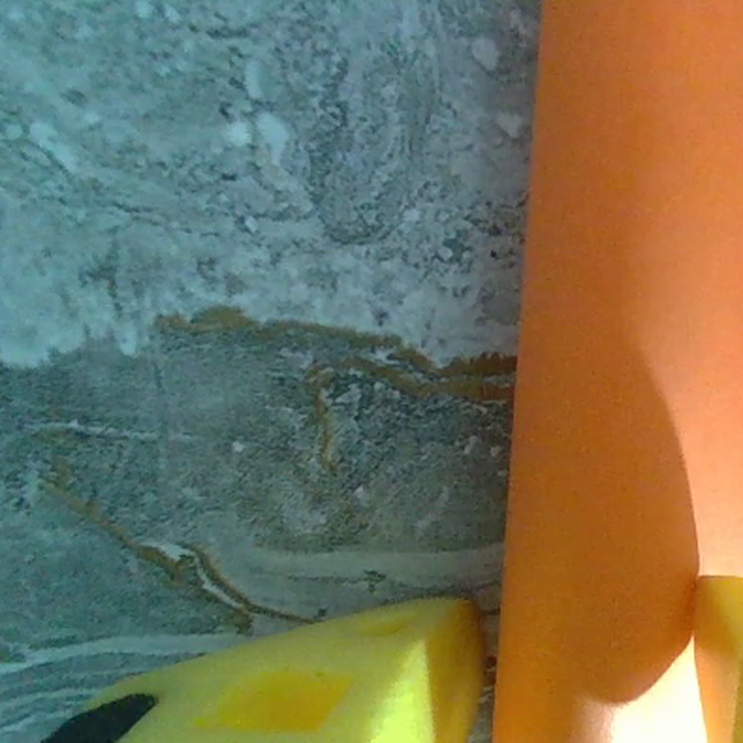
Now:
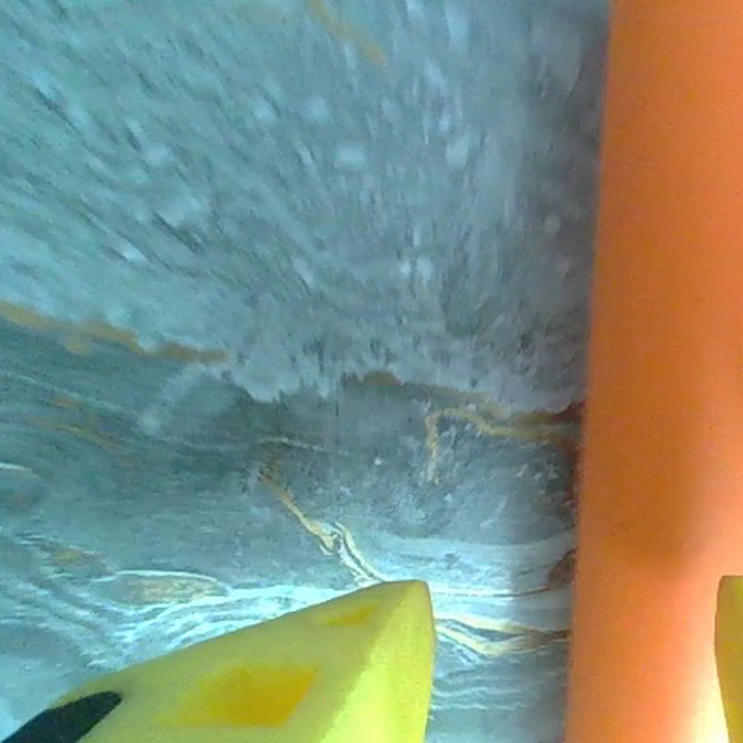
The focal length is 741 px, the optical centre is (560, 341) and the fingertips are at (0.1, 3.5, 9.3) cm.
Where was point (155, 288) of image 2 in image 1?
out of view
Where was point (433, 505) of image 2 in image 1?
[337, 504]
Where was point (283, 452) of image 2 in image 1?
[74, 444]
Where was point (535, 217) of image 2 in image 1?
[455, 39]
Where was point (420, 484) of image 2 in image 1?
[312, 475]
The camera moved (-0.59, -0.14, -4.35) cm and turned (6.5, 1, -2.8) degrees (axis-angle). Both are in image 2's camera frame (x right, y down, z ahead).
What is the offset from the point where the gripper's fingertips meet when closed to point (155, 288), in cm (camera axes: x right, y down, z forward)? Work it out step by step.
In image 1: out of view, so can't triangulate
Depth ≈ 9.9 cm
Right of the camera = (x − centre x) × depth ÷ focal length = (155 − 560) × 9.9 ÷ 741 = -5.4 cm
Down from the camera = (y − centre y) × depth ÷ focal length = (288 − 341) × 9.9 ÷ 741 = -0.7 cm
Offset = (right, down, depth) − fingertips = (-5.4, -0.7, 9.9) − (0.1, 3.5, 9.3) = (-5.5, -4.2, 0.6) cm
Between the fingers? no
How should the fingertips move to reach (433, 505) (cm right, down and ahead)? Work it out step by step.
In image 1: (337, 504)
Lens distortion: small
Without the rotation = (337, 504) rotated by (-6.5, -1, 2.8) degrees = (305, 584)
Disparity in x = 305 − 433 = -128 px
Pixels from centre = 305 − 560 = -255 px
Depth = (focal length × move right − pixels from centre × move ahead) ÷ disparity = (741 × (-0.59) − (-255) × (-4.35)) ÷ (-128) = (-437.19 − 1109.25) ÷ (-128) = -1546.44 ÷ (-128) = 12.1 cm
Right of the camera = (x − centre x) × depth ÷ focal length = (433 − 560) × 12.1 ÷ 741 = -2.1 cm
Down from the camera = (y − centre y) × depth ÷ focal length = (505 − 341) × 12.1 ÷ 741 = 2.7 cm
Offset = (right, down, depth) − fingertips = (-2.1, 2.7, 12.1) − (0.1, 3.5, 9.3) = (-2.2, -0.8, 2.8) cm
Between the fingers? no
